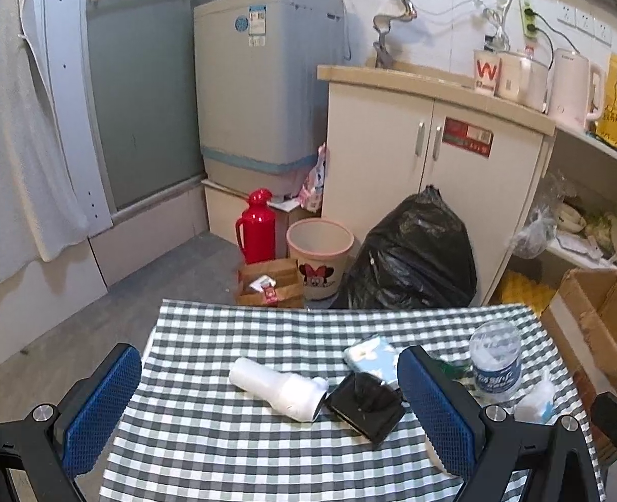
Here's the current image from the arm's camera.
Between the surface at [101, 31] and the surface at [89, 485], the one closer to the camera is the surface at [89, 485].
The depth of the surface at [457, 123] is 30.0 in.
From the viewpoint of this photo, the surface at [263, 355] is 13.6 in away.
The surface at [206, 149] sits 48.0 in from the camera.
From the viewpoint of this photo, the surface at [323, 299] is 43.9 in away.
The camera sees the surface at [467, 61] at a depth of 37.1 in.
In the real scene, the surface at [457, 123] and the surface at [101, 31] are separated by 46.3 in, point to point.
